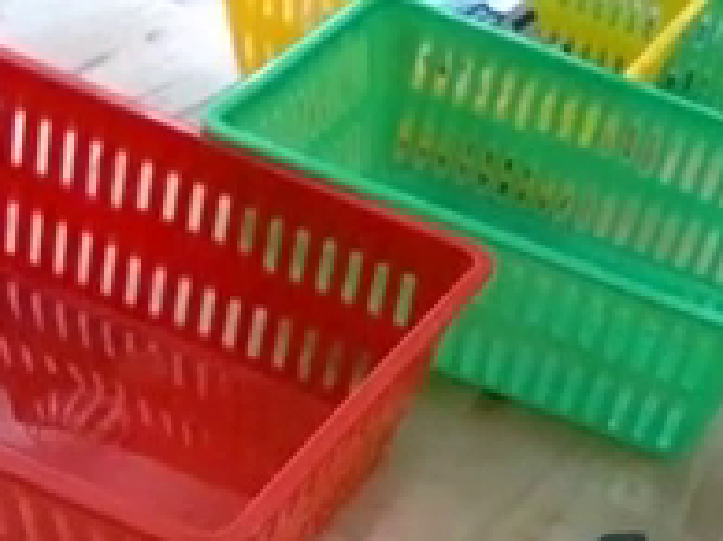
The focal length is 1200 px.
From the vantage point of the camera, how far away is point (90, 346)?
1.136 feet

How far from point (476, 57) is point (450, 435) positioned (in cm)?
13.2

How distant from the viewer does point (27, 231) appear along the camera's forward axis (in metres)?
0.359

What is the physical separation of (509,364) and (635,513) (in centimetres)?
5.3

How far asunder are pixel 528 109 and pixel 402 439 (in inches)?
5.04

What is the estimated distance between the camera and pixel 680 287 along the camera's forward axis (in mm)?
390

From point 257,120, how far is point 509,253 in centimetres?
8.4

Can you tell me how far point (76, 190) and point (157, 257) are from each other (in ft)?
0.087

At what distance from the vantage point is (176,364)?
1.121 ft

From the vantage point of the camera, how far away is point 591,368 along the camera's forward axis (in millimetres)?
320

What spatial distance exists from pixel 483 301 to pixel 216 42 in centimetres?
22.1

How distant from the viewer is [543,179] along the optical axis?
0.407 m

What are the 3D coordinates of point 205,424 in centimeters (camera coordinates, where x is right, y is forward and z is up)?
(-3.8, 32.7, -4.0)

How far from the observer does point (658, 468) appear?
32.9 centimetres

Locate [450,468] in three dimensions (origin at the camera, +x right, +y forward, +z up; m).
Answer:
(0.023, 0.321, -0.052)

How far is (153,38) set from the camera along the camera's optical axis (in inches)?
19.60

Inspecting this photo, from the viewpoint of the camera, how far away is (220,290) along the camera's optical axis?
13.22 inches

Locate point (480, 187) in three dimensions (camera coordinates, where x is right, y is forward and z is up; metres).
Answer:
(0.041, 0.419, 0.029)
